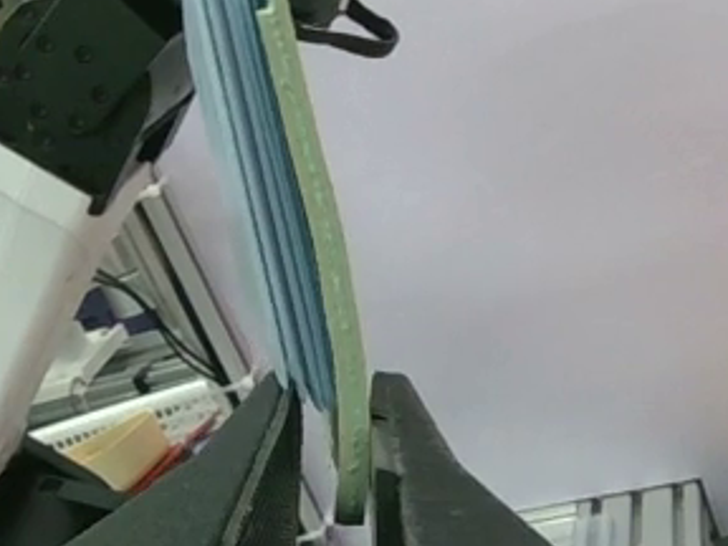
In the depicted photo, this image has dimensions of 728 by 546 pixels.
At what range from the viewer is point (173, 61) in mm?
363

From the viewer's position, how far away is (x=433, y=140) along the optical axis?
0.710m

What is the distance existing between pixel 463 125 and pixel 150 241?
0.773 feet

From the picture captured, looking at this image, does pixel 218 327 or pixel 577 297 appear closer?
pixel 577 297

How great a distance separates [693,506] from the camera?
751mm

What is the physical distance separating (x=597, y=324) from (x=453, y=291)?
0.331 feet

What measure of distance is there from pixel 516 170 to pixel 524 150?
0.015 m

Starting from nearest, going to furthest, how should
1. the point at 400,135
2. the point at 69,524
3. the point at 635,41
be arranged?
the point at 69,524
the point at 635,41
the point at 400,135

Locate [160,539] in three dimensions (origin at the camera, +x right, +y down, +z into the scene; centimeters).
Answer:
(-1.6, 2.2, 8.9)

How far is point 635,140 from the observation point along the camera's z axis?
0.677 metres

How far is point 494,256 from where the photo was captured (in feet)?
2.419

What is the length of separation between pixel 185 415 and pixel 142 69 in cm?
71.0

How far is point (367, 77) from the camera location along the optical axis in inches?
27.64

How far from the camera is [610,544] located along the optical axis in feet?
2.456

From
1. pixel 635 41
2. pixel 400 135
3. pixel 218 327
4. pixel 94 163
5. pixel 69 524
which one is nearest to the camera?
pixel 94 163

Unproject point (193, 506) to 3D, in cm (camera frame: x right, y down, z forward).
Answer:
(-1.5, 2.0, 9.6)

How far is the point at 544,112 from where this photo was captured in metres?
0.684

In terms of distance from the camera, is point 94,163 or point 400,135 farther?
point 400,135

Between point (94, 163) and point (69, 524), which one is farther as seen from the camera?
point (69, 524)

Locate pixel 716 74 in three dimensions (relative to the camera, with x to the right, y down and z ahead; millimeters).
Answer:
(212, -119, 646)

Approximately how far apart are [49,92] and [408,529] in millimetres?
305

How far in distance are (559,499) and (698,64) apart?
340 mm

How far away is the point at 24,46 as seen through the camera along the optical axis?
35.7 centimetres
